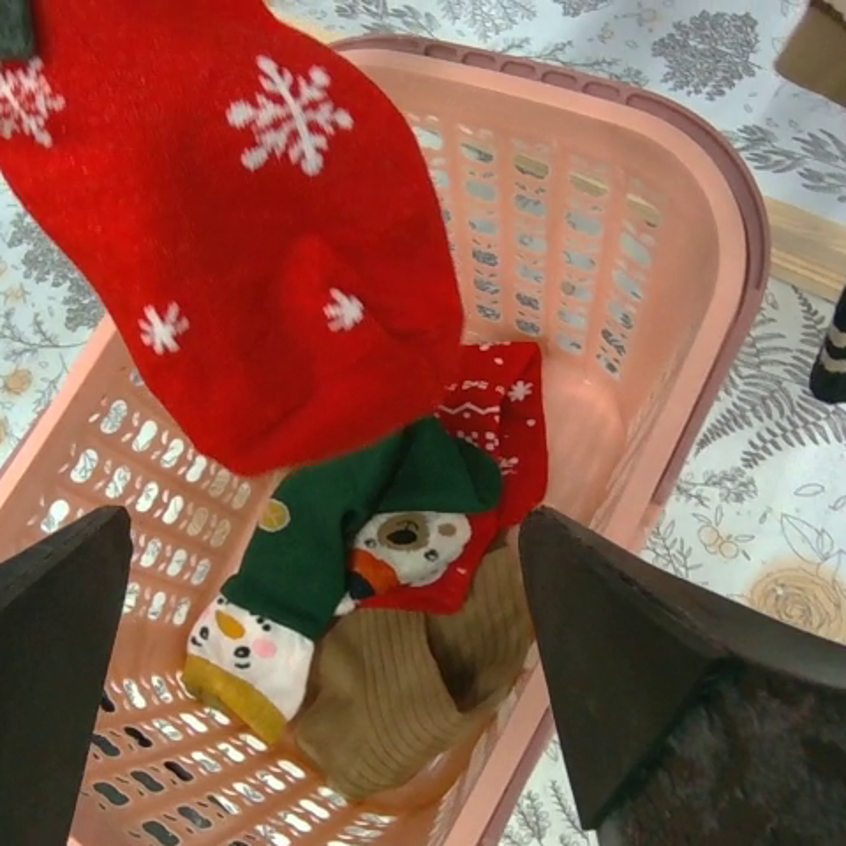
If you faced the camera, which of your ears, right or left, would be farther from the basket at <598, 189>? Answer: right
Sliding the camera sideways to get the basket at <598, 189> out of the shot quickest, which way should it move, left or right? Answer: left
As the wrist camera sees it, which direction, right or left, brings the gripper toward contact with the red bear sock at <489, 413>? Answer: right
